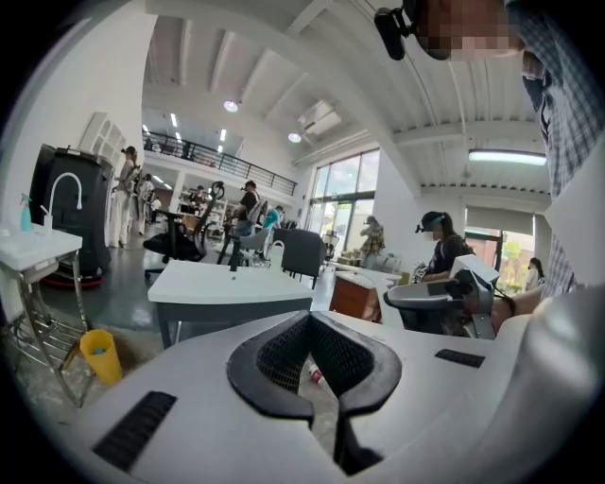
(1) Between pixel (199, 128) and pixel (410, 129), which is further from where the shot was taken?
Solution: Pixel (199, 128), by depth.
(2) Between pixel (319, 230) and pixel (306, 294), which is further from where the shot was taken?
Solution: Pixel (319, 230), by depth.
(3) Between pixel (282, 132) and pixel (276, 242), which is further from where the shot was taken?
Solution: Pixel (282, 132), by depth.
